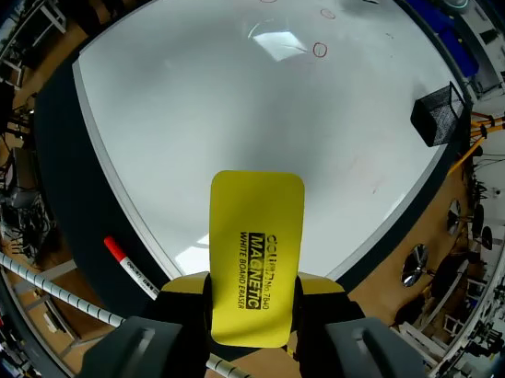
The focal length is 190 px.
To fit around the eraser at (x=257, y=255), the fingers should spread 4.6 centimetres.
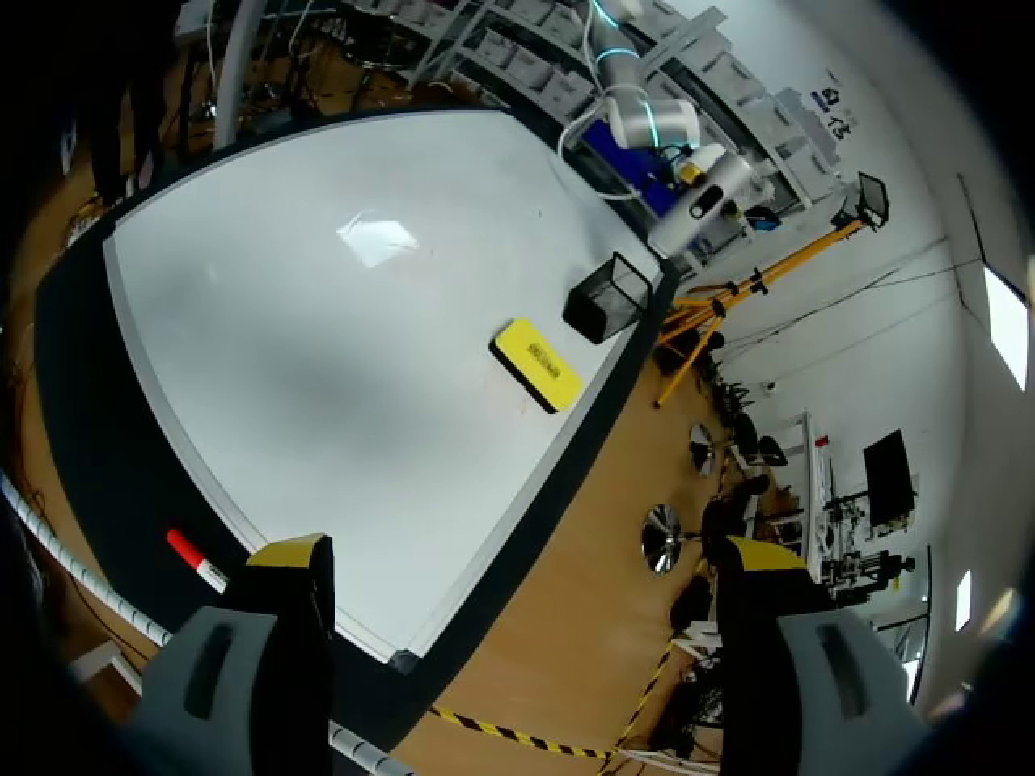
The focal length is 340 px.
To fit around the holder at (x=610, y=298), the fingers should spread 8.6 centimetres.
